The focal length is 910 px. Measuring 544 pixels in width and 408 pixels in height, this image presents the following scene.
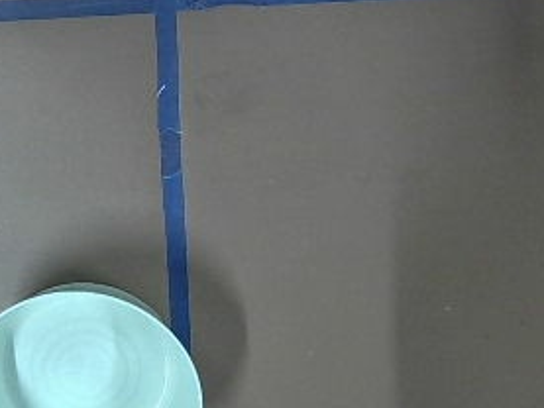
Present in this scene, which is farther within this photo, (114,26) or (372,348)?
(372,348)

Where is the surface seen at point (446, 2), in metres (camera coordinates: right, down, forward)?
(0.081, -0.094, 0.437)

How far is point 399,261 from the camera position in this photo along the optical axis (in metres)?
0.47

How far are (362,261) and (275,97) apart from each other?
0.311 ft

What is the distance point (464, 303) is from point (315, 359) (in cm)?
8.1

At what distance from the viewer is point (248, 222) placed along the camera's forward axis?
45.4 cm

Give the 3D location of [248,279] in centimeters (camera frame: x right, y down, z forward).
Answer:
(-1.2, 3.8, 46.2)

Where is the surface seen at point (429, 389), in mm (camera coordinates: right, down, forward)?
(81, 97, 488)

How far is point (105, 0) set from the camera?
42.0 cm

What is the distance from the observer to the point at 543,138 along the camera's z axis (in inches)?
18.05

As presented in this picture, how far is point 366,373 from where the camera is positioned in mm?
482

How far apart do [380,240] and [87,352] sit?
0.521ft

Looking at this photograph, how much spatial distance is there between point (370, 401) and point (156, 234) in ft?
0.47

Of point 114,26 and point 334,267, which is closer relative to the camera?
point 114,26

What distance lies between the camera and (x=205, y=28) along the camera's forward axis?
1.404 feet

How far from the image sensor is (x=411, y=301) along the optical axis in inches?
18.65

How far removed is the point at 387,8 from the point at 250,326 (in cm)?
17.1

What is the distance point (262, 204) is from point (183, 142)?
5.0 cm

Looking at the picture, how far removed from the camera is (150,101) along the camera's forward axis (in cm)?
43.4

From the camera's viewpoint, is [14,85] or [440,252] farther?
[440,252]

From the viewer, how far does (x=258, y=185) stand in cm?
45.0
